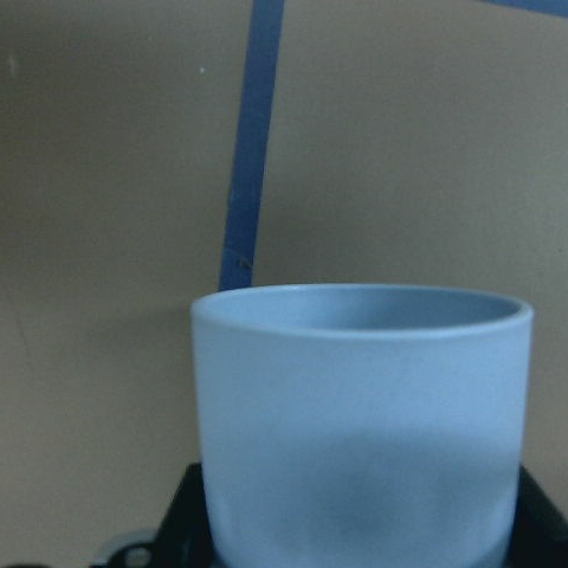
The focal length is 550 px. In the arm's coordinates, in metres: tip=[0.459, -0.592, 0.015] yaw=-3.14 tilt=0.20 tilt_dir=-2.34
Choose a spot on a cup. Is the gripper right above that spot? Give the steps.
Cup: at (361, 407)
Spot straight below the gripper: (351, 483)
Error right in the picture ≈ -0.008 m
Error up in the picture ≈ 0.032 m
Picture right, in the arm's axes = (cos(yaw), sin(yaw)) = (cos(-3.14), sin(-3.14)) = (-1.000, -0.002)
Picture up, in the arm's axes = (-sin(yaw), cos(yaw)) = (0.002, -1.000)
Move = error right * picture right + error up * picture up = -0.008 * (-1.000, -0.002) + 0.032 * (0.002, -1.000) = (0.008, -0.032) m
New position = tip + move = (0.459, -0.592) + (0.008, -0.032) = (0.467, -0.624) m
Distance to move = sqrt(0.008^2 + (-0.032)^2) = 0.033 m
Lined up (within 0.02 m)? 0.033 >= 0.02, so no
